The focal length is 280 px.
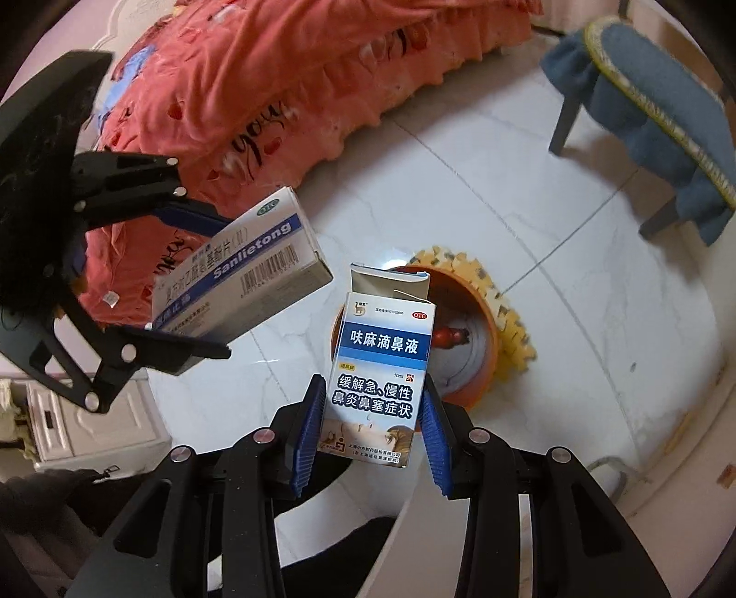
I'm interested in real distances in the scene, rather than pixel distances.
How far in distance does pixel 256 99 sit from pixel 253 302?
567 millimetres

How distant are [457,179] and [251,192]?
1.820ft

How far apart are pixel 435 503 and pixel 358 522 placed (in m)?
0.399

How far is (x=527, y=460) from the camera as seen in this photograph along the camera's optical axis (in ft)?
0.207

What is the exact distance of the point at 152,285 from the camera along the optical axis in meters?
0.697

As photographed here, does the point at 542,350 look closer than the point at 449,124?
Yes

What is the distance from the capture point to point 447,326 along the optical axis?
557mm

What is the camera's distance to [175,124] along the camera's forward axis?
0.380m

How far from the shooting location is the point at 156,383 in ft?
3.546

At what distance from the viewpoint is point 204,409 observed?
939 mm

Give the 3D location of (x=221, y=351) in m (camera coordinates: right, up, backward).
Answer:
(-0.064, -0.017, -0.114)

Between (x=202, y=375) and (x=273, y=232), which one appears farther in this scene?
(x=202, y=375)

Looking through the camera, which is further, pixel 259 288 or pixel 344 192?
pixel 344 192

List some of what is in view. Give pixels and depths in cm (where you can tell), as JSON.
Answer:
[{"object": "red cover", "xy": [284, 91], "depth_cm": 45.7}, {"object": "orange trash bin", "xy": [484, 335]}, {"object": "white cabinet", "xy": [92, 423]}]

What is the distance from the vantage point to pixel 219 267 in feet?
0.397

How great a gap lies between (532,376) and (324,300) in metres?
0.571

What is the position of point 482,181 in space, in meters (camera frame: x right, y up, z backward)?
(0.305, 0.345, -0.646)

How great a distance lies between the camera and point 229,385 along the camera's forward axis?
2.914 ft
